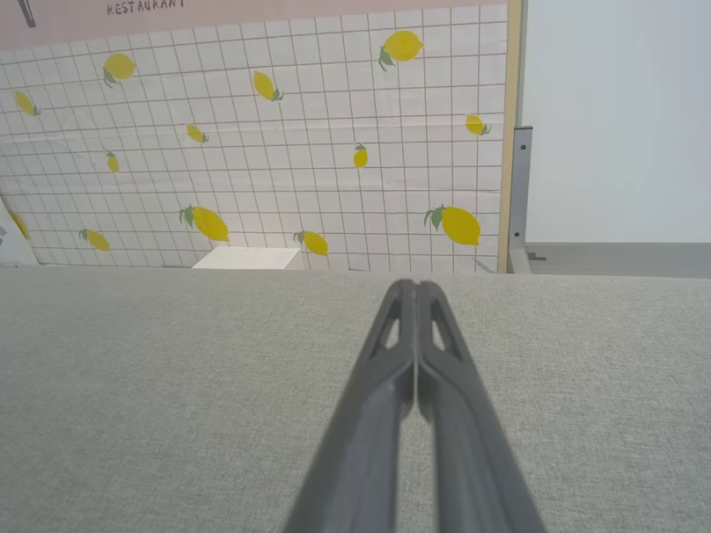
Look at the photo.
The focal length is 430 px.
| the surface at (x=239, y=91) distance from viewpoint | 35.0 inches |
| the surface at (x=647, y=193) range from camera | 36.4 inches |
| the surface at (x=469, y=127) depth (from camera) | 31.5 inches |
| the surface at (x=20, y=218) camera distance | 47.5 inches |
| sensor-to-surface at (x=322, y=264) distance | 40.7 inches |
